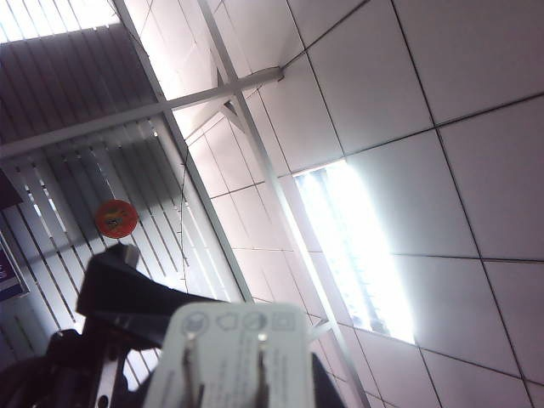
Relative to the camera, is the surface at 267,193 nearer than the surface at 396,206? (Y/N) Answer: N
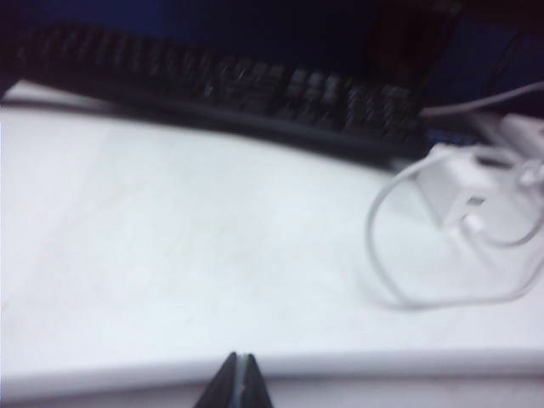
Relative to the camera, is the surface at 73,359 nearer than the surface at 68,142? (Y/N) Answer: Y
